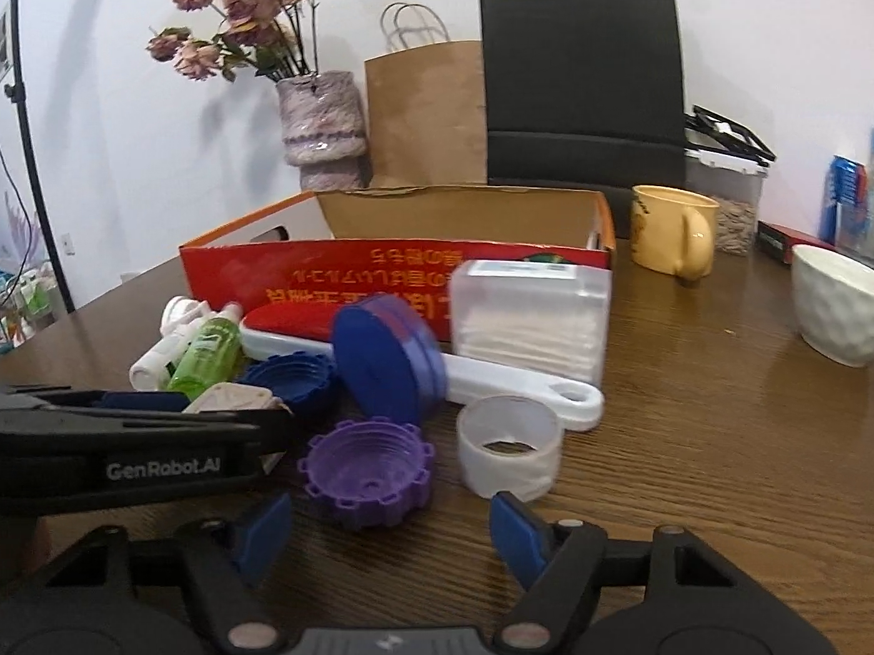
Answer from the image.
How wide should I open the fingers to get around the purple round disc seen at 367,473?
49 millimeters
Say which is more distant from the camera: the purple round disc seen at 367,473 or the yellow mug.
The yellow mug
